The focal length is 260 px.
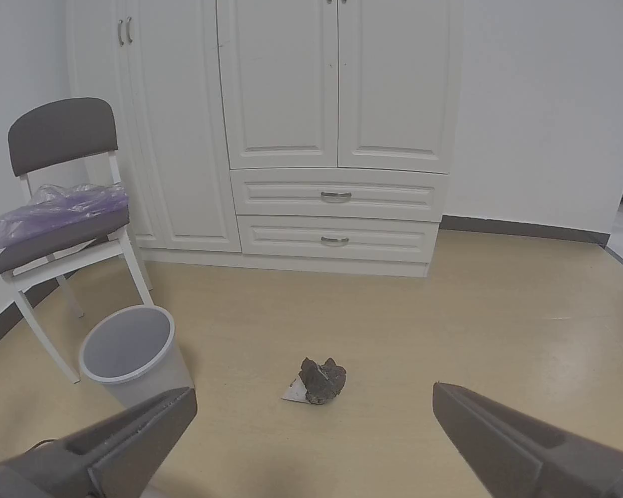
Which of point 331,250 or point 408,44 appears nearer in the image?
point 408,44

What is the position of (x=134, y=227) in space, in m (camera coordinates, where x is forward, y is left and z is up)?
(1.128, 0.872, 0.111)

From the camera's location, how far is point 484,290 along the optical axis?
3.172ft

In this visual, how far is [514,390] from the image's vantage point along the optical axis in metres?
0.56

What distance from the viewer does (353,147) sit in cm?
84.6

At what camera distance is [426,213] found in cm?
90.9

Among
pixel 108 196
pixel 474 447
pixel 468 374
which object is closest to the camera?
pixel 474 447

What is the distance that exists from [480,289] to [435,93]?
785mm

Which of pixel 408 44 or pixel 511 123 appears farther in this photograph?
pixel 511 123

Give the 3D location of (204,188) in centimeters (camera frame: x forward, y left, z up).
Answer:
(98.4, 42.7, 24.3)

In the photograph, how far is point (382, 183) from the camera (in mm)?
884

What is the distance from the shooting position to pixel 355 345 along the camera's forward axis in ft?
2.48

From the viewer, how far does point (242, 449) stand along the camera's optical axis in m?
0.48

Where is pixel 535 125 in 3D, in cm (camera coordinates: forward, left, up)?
(111.3, -126.8, 71.7)

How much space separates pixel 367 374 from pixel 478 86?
1.48 meters

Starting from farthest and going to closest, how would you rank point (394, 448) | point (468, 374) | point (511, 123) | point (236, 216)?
point (511, 123)
point (236, 216)
point (468, 374)
point (394, 448)

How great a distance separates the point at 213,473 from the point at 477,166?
68.38 inches

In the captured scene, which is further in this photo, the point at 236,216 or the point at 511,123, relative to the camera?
the point at 511,123

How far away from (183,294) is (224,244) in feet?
0.90

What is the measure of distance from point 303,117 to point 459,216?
113.8cm

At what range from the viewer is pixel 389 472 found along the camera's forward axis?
428 mm

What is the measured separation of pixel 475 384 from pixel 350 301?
0.50 meters

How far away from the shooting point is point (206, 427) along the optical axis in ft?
1.71
